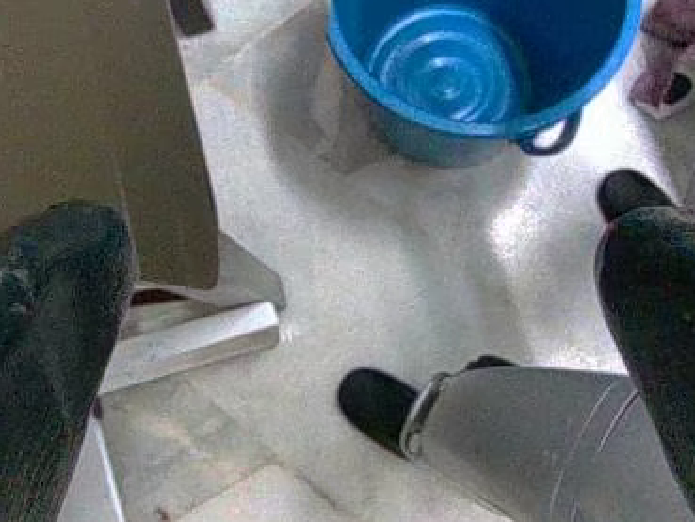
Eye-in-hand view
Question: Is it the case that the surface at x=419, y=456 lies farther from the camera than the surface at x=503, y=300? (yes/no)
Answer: no

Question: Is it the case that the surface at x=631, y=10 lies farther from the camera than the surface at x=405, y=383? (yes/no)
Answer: no

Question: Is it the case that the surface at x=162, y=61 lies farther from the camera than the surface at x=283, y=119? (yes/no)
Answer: no

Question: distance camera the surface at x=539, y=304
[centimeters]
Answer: It's roughly 77.3 cm from the lens.

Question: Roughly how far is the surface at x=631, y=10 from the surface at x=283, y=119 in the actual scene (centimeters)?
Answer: About 35.8 cm.

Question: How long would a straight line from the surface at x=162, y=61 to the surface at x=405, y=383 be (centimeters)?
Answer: They're about 51.3 cm apart.

